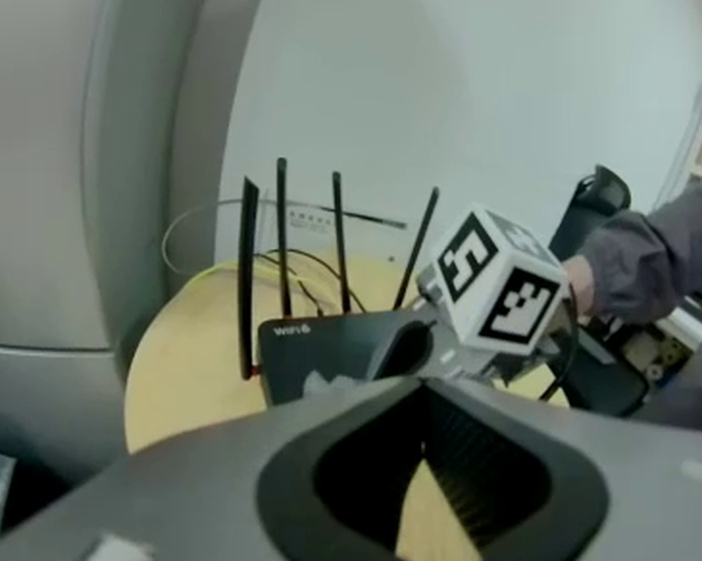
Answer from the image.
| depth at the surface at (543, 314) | 16.8 cm |
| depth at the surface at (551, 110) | 54.4 cm |
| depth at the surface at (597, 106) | 55.4 cm |
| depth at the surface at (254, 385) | 31.3 cm |
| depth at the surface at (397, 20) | 41.4 cm |
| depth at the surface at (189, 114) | 60.9 cm |
